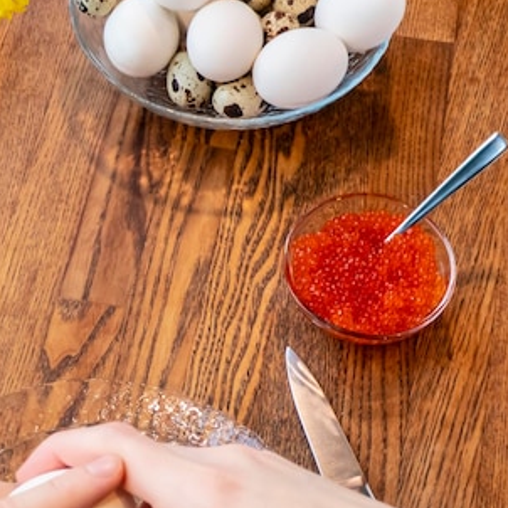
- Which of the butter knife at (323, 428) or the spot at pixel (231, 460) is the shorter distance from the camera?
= spot at pixel (231, 460)
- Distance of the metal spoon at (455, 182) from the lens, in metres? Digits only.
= 0.895
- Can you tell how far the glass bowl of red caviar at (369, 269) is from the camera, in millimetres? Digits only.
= 903
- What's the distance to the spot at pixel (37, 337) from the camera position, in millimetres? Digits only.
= 923
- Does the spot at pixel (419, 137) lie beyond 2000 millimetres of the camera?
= nope
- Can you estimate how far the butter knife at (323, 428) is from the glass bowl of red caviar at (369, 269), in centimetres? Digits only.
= 9.1
